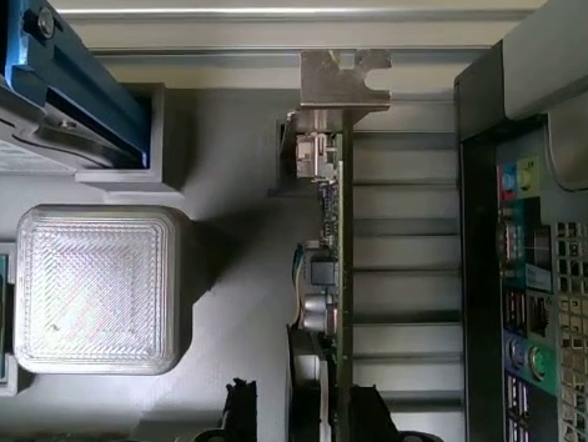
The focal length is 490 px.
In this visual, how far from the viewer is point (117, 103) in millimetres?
151

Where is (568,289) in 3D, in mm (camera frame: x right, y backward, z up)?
(90, -167, -22)

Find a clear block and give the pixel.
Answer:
(95,289)

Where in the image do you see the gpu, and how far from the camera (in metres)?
(337, 221), 0.145 metres

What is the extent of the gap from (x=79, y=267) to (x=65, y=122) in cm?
6.5

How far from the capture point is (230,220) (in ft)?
0.73

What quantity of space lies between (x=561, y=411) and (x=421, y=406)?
69 mm

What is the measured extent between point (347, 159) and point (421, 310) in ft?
0.36

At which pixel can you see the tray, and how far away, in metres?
(226, 157), 0.223 metres

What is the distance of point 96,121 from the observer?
0.14 meters

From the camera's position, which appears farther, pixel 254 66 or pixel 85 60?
pixel 254 66

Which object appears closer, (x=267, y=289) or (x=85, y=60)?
(x=85, y=60)

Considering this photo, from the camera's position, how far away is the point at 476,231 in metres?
0.21

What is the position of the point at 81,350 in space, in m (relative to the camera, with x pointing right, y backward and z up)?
(-0.035, -0.079, -0.021)

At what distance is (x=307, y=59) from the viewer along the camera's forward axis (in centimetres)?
10.4

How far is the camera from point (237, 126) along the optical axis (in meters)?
0.22

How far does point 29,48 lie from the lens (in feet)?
0.30

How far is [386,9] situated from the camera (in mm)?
232

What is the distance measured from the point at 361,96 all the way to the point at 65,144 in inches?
3.58
